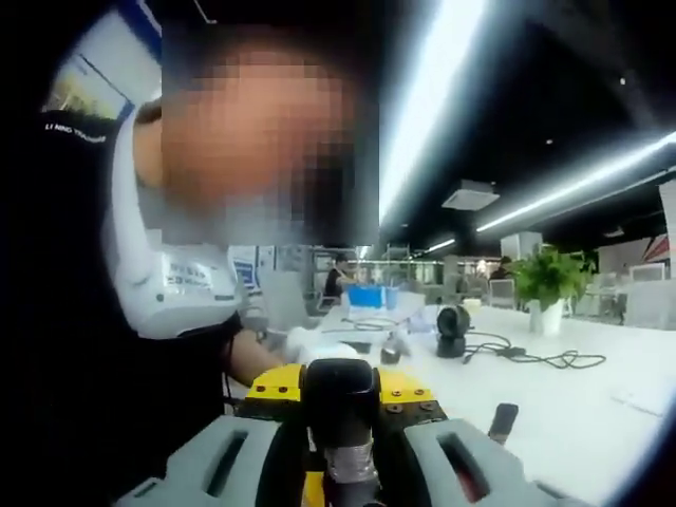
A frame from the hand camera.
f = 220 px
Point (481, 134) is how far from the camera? Around 2.21 m.
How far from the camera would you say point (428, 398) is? 0.07 m.
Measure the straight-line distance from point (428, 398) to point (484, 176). About 4.17 m apart.
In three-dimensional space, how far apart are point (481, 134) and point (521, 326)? I get 2.65 m.
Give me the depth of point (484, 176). 3.18 m, roughly.
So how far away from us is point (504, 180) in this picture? 3.06 m, roughly.
